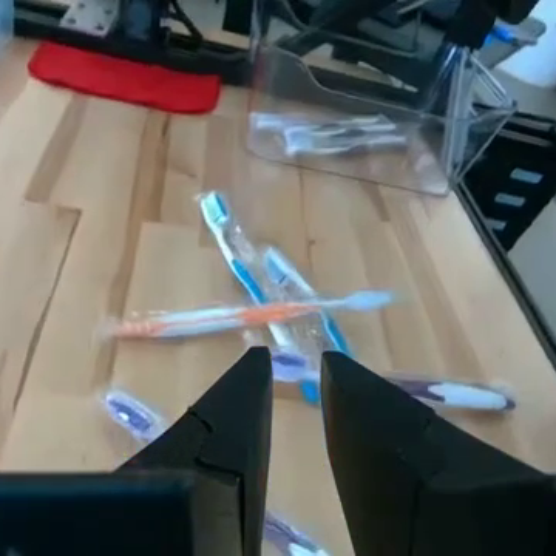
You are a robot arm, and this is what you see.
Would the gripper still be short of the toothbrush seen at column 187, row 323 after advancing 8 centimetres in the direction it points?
Yes.

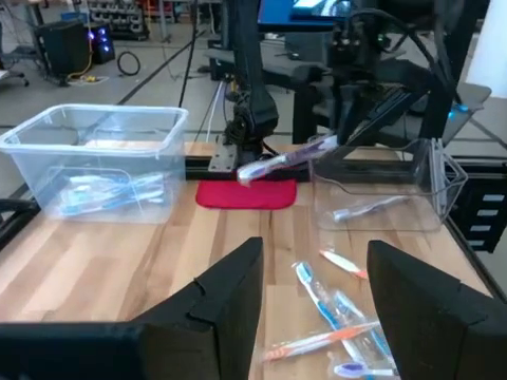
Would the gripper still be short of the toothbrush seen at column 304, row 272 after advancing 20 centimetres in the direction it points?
Yes.

